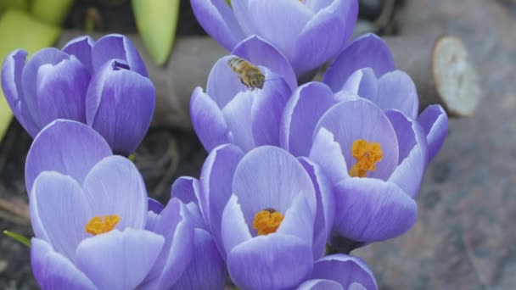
(1) Okay, and how long is the purple crocus flower at column 359, row 158?
Solution: 52mm.
(2) Tell me how wide the orange stigma at column 365, row 157 is.
Solution: 9mm.
(3) Along its longest axis, how long is the honeybee?
Solution: 13mm.
